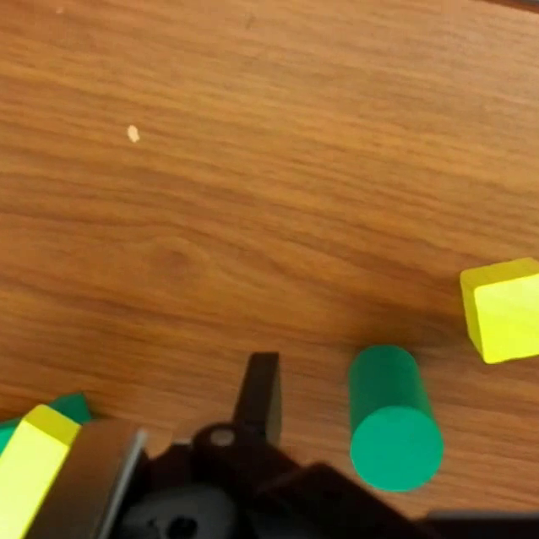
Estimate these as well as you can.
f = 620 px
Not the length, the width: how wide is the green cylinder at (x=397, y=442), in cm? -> 2.6 centimeters
